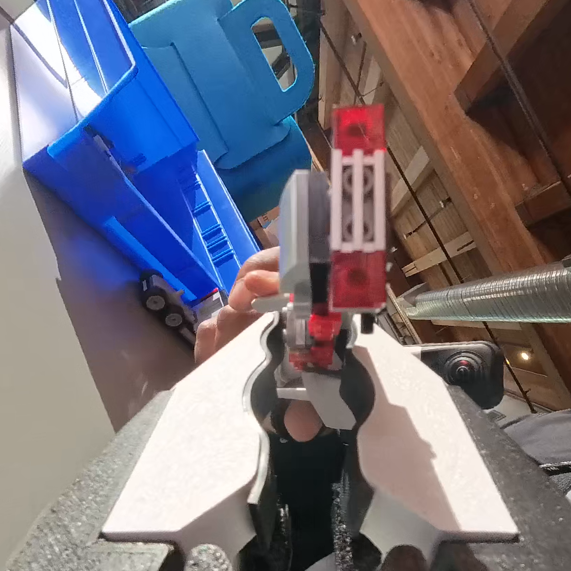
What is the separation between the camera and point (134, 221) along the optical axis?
32.8 centimetres

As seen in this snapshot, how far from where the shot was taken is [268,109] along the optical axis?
2.306 ft

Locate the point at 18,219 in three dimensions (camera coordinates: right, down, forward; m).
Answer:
(-0.153, -0.033, 0.243)

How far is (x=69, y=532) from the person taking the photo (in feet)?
0.194

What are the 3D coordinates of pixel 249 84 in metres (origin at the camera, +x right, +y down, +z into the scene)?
(-0.053, -0.311, 0.706)

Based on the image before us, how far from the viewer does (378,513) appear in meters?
0.061

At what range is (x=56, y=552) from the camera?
0.056 m

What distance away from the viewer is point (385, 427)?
0.255ft

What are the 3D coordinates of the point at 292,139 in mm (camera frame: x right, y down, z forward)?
(17, -232, 710)

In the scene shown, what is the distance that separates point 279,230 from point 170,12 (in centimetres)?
77.8

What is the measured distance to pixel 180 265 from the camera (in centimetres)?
37.3

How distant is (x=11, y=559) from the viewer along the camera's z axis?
0.363 ft

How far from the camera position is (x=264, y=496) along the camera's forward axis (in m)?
0.067
